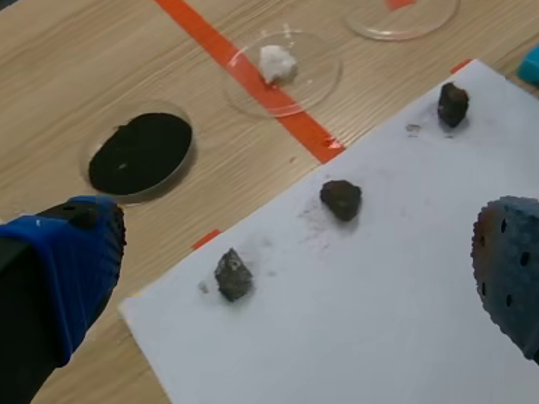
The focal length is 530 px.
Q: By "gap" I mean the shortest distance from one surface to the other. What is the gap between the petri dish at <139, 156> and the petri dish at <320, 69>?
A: 34 mm
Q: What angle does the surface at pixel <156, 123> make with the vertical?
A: 87°
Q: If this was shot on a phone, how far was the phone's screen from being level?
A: 35°
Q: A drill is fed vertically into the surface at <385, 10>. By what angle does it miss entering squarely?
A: 1°
